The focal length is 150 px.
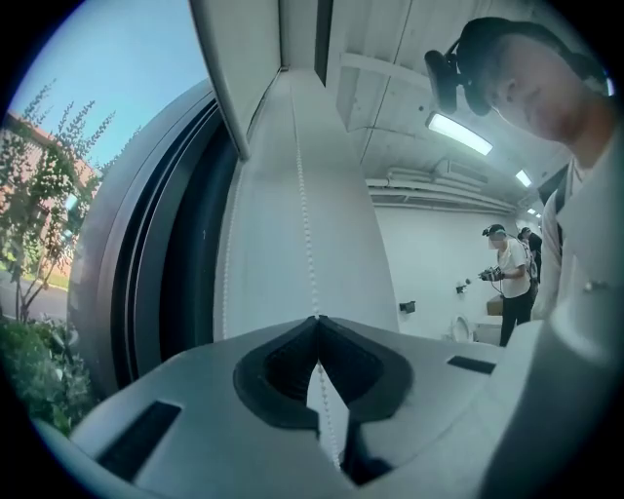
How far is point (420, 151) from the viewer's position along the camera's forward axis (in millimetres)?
1429

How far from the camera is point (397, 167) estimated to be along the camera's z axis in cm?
171.1

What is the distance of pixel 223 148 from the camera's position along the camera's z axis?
7.94 inches

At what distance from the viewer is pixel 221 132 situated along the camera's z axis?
0.704ft

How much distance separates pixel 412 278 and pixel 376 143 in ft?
5.650

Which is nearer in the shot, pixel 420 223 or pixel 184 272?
pixel 184 272

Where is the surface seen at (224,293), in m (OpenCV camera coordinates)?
(-0.112, 0.058, 0.165)

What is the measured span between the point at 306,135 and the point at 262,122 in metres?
0.142

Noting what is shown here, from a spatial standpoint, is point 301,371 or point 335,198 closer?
point 301,371

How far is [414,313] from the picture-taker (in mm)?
1521

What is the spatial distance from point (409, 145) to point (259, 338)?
7.170 ft

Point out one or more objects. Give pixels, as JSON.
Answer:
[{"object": "bead chain", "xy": [300, 186]}]

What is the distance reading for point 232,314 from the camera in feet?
0.521

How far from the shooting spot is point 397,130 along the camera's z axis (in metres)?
1.223

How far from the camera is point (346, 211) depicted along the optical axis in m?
0.205

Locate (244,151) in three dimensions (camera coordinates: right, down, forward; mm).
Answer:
(-124, -174, 223)

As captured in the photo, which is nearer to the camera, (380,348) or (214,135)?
(380,348)

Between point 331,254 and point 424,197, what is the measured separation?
242.8 centimetres
